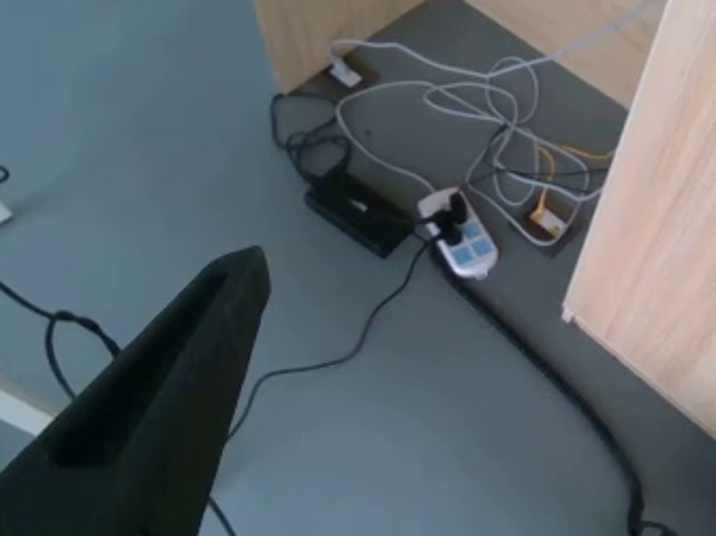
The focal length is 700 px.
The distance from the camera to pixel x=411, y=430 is 107.8 cm.
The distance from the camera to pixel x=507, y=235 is 121.0 cm.
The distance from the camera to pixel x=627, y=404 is 106.4 cm.
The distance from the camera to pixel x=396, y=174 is 127.3 cm.
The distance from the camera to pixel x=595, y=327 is 103.9 cm.
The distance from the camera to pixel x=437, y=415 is 108.5 cm.
